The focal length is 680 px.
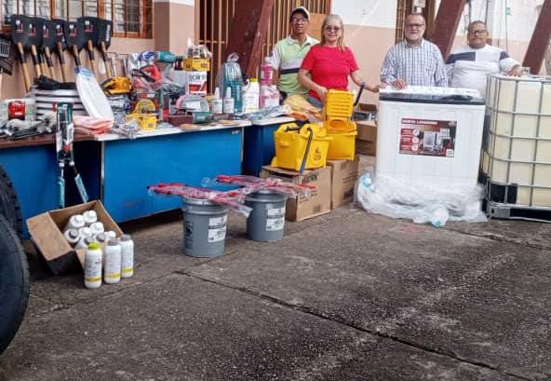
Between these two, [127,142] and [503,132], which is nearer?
[127,142]

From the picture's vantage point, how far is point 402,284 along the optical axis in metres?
4.48

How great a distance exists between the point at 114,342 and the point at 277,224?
7.01 feet

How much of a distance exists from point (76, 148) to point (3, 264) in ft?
7.34

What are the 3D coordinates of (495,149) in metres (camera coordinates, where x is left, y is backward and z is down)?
(-1.97, -6.19, -0.37)

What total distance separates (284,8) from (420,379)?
738 cm

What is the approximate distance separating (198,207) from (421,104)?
2550mm

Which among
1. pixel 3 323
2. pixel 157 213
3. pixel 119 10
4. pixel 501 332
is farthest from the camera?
pixel 119 10

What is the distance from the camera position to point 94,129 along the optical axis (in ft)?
15.7

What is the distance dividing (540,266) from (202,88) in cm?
309

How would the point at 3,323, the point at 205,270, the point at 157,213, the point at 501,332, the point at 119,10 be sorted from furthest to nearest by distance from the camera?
the point at 119,10 → the point at 157,213 → the point at 205,270 → the point at 501,332 → the point at 3,323

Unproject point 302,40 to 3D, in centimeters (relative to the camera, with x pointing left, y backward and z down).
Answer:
(-28, -706, -157)

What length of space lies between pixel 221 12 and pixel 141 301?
539cm

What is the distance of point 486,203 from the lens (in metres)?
6.39

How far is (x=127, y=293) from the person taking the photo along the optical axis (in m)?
4.06

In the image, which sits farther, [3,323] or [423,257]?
[423,257]

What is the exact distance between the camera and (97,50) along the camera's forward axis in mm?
6871

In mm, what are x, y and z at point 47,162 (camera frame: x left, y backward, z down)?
(1601, -4664, -195)

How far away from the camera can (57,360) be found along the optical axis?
3.19 meters

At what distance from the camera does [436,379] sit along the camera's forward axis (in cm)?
322

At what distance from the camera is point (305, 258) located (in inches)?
193

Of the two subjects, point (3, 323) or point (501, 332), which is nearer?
point (3, 323)

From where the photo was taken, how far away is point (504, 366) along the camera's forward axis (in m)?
3.39
